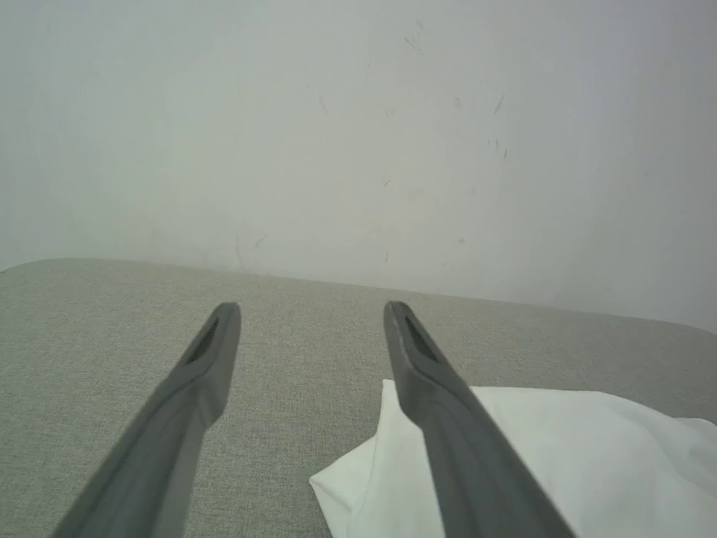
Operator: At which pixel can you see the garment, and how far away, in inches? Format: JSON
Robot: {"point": [597, 456], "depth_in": 10}
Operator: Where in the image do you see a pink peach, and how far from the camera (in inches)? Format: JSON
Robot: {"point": null, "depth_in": null}
